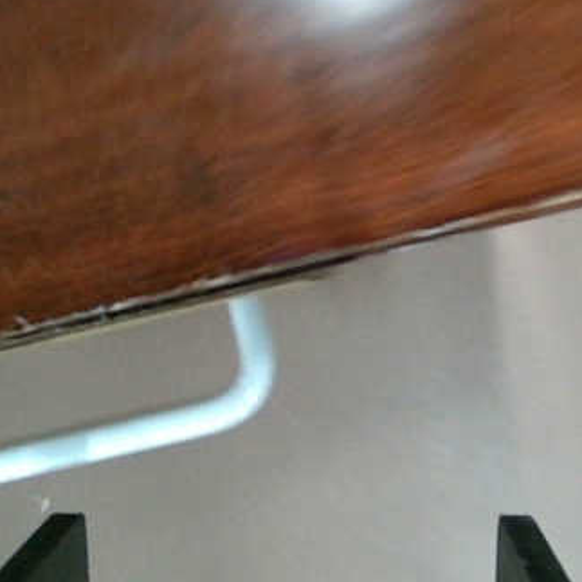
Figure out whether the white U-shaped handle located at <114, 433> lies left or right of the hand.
left
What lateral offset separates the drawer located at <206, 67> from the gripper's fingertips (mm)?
10 left
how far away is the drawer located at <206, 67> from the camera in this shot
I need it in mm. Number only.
108
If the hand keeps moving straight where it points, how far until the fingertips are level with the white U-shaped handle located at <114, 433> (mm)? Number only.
163
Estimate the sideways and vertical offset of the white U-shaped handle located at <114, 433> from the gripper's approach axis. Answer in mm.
94 left and 20 down
